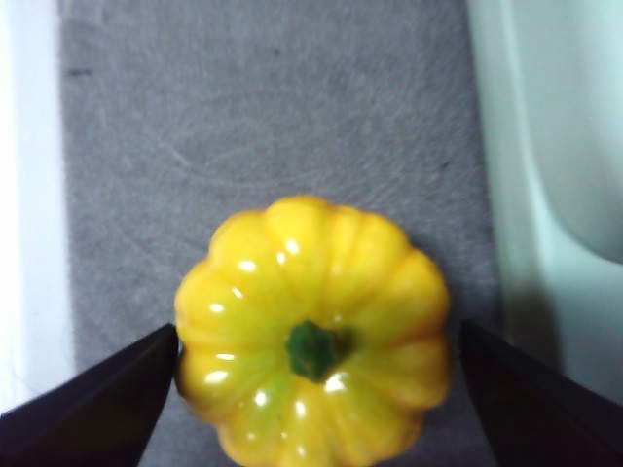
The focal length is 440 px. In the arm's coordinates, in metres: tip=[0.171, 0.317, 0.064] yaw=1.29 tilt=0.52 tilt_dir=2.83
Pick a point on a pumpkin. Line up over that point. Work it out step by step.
Pumpkin: pixel (313, 336)
Spot straight below the gripper: (322, 337)
Gap right in the picture: about -0.003 m
Gap up in the picture: about 0.003 m
Picture right, in the arm's axes = (cos(yaw), sin(yaw)) = (cos(1.29), sin(1.29)) = (0.277, 0.961)
Picture up, in the arm's axes = (-sin(yaw), cos(yaw)) = (-0.961, 0.277)
Move = gap right * picture right + gap up * picture up = -0.003 * (0.277, 0.961) + 0.003 * (-0.961, 0.277) = (-0.004, -0.002) m
Goal = tip + move = (0.171, 0.317) + (-0.004, -0.002) = (0.167, 0.315) m
Length of the move = sqrt((-0.004)^2 + (-0.002)^2) = 0.004 m
Lined up to begin with (within 0.02 m)? 0.004 < 0.02, so yes
